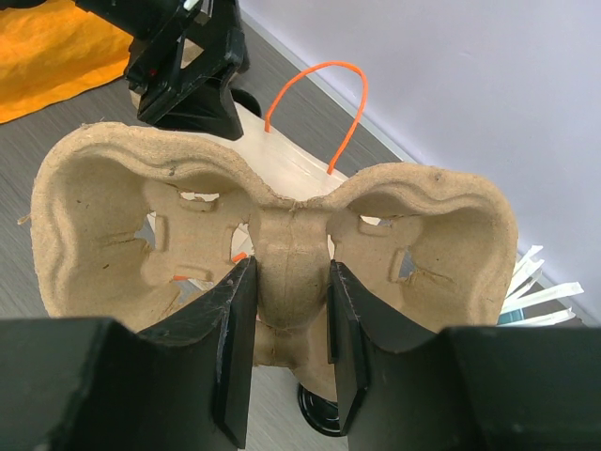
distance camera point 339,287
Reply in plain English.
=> The camera's distance to point 339,287 comes out to 4.4 inches.
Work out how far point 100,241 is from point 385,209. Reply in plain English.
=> The straight-line distance between point 100,241 and point 385,209 is 5.1 inches.
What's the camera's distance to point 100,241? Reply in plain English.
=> The camera is separated from point 100,241 by 6.6 inches.
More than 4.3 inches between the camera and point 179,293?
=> Yes.
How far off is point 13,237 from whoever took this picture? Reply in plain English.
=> Point 13,237 lies at roughly 20.7 inches from the camera.
